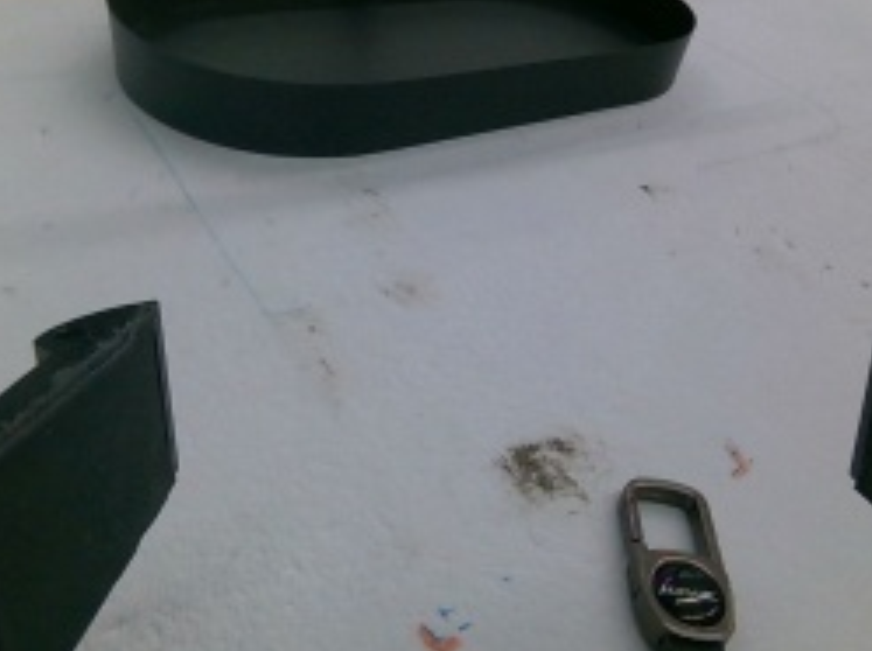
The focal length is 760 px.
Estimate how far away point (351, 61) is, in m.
0.357
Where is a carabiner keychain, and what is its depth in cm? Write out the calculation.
Pixel: (677, 579)
Opposite edges: (636, 607), (729, 591)
Apparent span = √((729 − 636)² + (607 − 591)²) = 94 px
Real span ≈ 2.1 cm
Depth = focal length × real span ÷ apparent span = 760 × 2.1 ÷ 94 = 17.0 cm
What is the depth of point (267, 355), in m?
0.210
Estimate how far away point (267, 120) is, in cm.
27.7
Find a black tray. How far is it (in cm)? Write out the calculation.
Pixel: (320, 47)
Opposite edges: (117, 47), (684, 47)
Apparent span = 684 − 117 = 567 px
Real span ≈ 25.3 cm
Depth = focal length × real span ÷ apparent span = 760 × 25.3 ÷ 567 = 33.9 cm
